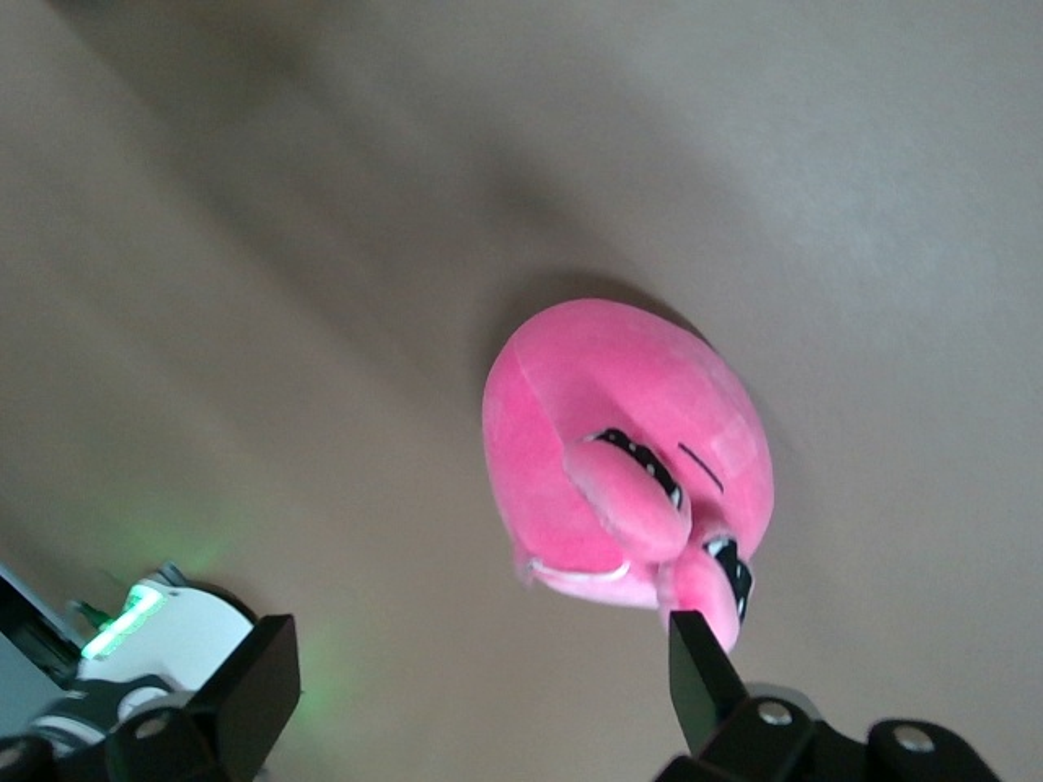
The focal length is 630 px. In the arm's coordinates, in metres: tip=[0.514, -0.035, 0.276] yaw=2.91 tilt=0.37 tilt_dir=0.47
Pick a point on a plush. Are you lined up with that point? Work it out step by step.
Plush: pixel (628, 456)
Where the gripper would land: (570, 450)
Offset right in the picture ≈ 0.024 m
Offset up in the picture ≈ -0.001 m
Picture right, in the arm's axes = (cos(yaw), sin(yaw)) = (cos(2.91), sin(2.91)) = (-0.973, 0.230)
Picture up, in the arm's axes = (-sin(yaw), cos(yaw)) = (-0.230, -0.973)
Move = offset right × picture right + offset up × picture up = 0.024 × (-0.973, 0.230) + (-0.001) × (-0.230, -0.973) = (-0.023, 0.006) m
Target = tip + move = (0.514, -0.035) + (-0.023, 0.006) = (0.491, -0.029) m
Distance to move = √((-0.023)² + 0.006²) = 0.024 m
Lined up (within 0.02 m)? 0.024 ≥ 0.02, so no
